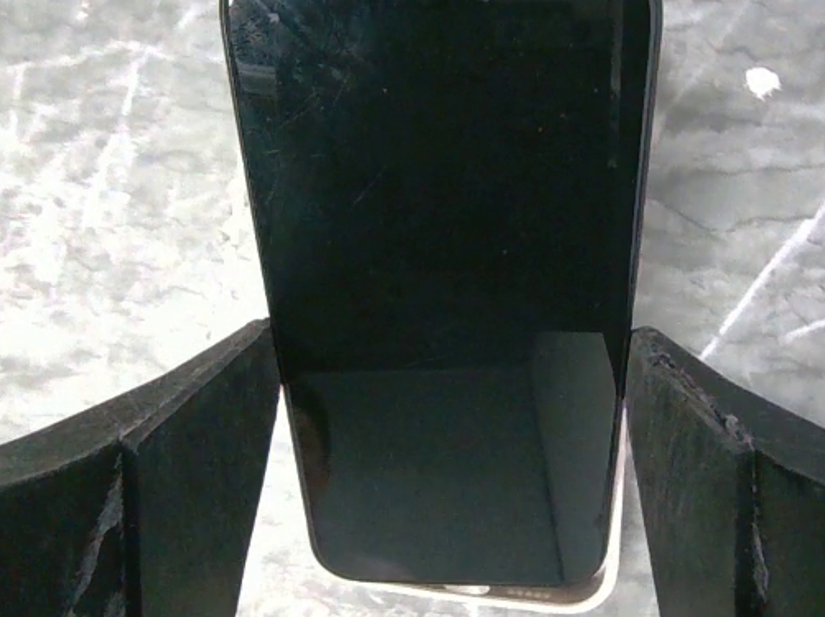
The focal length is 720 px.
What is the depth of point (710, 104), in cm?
15.8
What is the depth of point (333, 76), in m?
0.119
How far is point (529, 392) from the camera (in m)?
0.141
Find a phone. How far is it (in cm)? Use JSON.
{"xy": [440, 58], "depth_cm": 11.6}
